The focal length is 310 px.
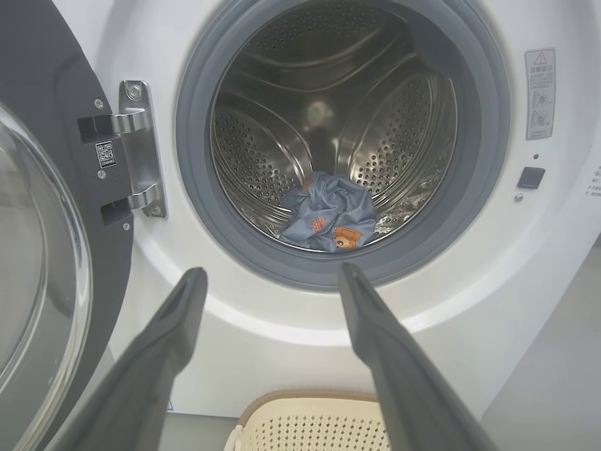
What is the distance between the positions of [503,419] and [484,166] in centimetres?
53.8

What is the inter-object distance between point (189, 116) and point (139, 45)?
73 mm

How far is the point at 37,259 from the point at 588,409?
94.8 cm

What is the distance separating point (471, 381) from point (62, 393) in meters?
0.509

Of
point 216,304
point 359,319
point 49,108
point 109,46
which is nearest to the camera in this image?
point 359,319

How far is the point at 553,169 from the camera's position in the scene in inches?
13.03

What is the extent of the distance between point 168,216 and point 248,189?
13.8cm

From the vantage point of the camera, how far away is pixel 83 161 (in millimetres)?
236

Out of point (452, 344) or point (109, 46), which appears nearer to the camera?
point (109, 46)

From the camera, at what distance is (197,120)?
0.996ft

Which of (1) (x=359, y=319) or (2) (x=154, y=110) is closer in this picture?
(1) (x=359, y=319)

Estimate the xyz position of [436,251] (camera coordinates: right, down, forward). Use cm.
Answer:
(16.0, 3.2, 37.5)

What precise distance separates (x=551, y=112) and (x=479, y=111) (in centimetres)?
6.9

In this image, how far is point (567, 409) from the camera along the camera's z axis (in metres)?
0.609

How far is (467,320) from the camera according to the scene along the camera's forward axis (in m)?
0.398

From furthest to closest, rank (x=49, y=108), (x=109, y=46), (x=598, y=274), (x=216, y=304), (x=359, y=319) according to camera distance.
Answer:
1. (x=598, y=274)
2. (x=216, y=304)
3. (x=109, y=46)
4. (x=49, y=108)
5. (x=359, y=319)

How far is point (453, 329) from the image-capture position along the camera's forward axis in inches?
15.93

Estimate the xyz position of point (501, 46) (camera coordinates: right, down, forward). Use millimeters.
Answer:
(177, -159, 283)

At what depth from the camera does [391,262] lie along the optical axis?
382mm

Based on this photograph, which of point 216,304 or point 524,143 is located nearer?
point 524,143

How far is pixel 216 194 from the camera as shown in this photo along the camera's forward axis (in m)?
0.351

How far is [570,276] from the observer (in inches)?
14.66

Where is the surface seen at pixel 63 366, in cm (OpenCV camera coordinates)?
(-14.3, 8.5, 16.9)
